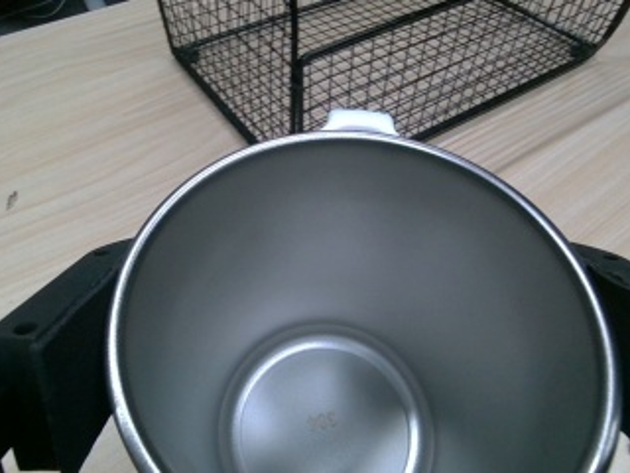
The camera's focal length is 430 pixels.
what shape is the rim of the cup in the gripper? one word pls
Round
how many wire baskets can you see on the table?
There is one wire basket.
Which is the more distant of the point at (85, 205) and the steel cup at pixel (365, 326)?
the point at (85, 205)
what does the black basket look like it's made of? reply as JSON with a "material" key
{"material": "metal wire"}
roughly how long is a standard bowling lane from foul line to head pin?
About 18 metres (60 feet)
